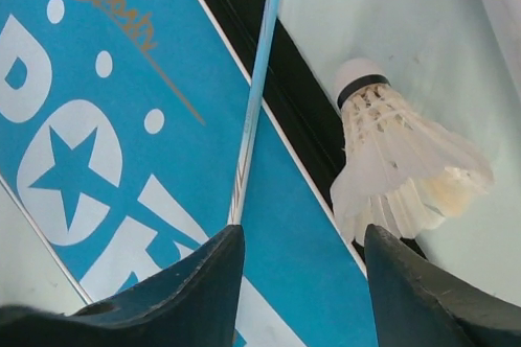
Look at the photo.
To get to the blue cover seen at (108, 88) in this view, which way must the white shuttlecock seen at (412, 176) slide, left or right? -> Left.
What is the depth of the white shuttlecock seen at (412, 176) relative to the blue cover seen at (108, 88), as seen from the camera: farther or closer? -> Closer.
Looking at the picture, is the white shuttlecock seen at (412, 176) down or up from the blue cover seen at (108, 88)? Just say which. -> Down.
